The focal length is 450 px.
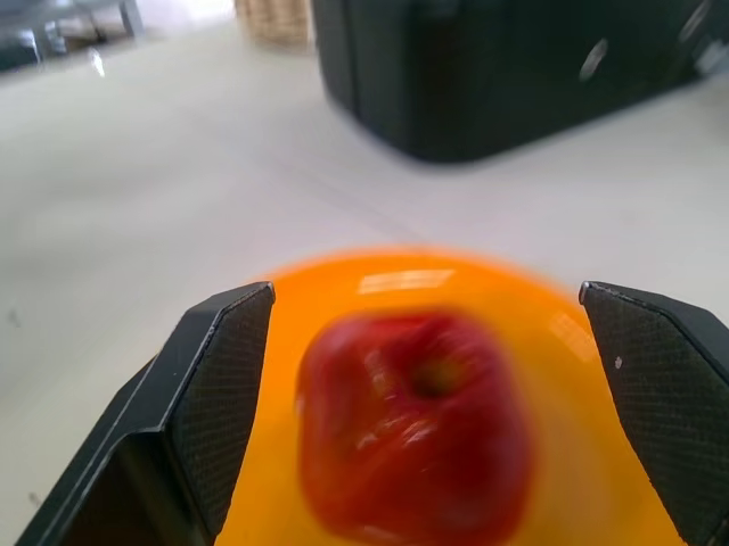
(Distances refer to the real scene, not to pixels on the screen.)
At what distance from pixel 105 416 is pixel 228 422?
0.019 metres

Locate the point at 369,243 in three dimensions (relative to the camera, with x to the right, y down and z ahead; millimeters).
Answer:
(7, -17, 272)

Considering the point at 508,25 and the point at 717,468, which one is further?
the point at 508,25

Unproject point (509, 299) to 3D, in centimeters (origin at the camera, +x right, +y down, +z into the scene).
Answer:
(6.6, 1.2, 19.4)

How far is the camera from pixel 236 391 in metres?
0.077

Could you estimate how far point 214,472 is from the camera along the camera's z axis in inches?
2.67

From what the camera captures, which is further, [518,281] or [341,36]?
[341,36]

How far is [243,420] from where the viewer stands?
0.080m

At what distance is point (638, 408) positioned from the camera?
0.081 meters

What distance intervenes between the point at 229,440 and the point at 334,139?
337 mm

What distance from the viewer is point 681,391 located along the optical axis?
0.228ft

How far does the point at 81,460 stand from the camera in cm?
5.5

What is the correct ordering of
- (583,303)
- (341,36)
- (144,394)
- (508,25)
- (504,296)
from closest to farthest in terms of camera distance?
(144,394)
(583,303)
(504,296)
(508,25)
(341,36)

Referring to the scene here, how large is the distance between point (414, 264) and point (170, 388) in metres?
0.166

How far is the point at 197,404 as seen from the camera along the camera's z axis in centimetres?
6.4

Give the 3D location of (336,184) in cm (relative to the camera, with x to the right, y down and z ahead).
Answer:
(-1.6, -6.4, 32.6)

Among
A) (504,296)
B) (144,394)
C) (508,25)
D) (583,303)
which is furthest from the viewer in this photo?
(508,25)

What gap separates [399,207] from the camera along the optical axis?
11.68 inches

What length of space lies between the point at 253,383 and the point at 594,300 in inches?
2.94

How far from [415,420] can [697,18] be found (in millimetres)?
387

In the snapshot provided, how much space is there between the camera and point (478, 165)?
32.5cm

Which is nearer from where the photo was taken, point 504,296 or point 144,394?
point 144,394
